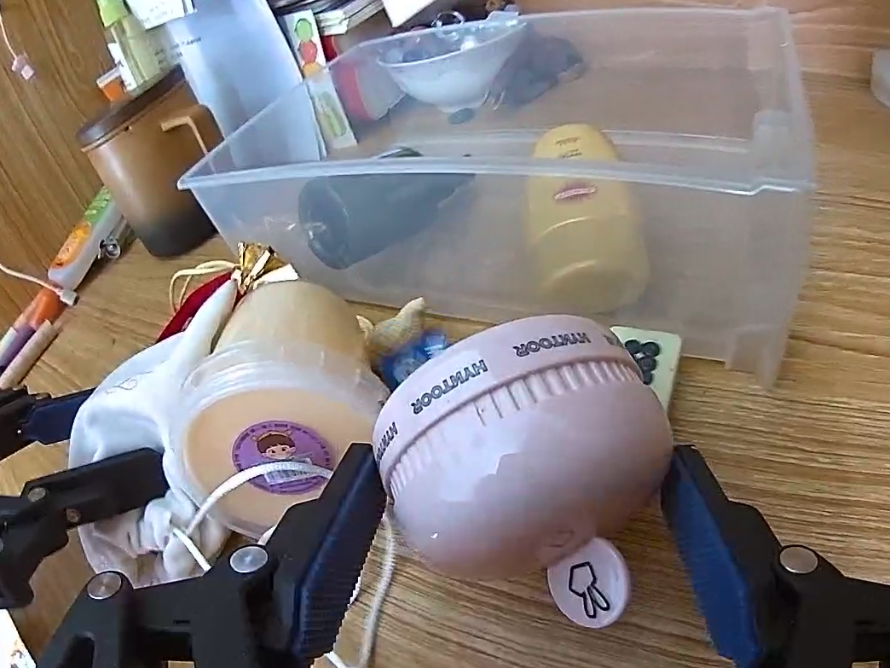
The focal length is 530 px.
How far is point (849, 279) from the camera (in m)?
0.179
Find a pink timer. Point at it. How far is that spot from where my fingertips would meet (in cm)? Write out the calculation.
Where the fingertips would meet: pixel (524, 469), depth ≈ 12.9 cm
Pink timer: pixel (520, 450), depth ≈ 8.7 cm
Forward = object depth − fingertip depth = 8.7 − 12.9 = -4.2 cm
Right of the fingertips ≈ -0.1 cm
Down from the fingertips ≈ -1.5 cm
Straight-line distance = √(forward² + right² + down²) = √((-4.2)² + (-0.1)² + (-1.5)²) = 4.5 cm
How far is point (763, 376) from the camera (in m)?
0.156
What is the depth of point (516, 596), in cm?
13.0
